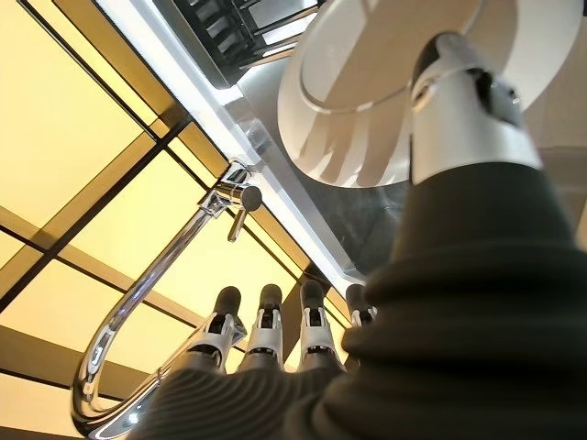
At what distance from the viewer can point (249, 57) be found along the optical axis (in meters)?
0.34

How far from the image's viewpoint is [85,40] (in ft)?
1.16

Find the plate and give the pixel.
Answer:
(367, 100)

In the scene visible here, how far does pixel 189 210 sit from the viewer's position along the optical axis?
49.8 centimetres

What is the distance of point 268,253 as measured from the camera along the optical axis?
2.195 ft

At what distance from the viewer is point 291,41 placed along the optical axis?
33.5cm

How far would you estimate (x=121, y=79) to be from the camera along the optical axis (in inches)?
15.27
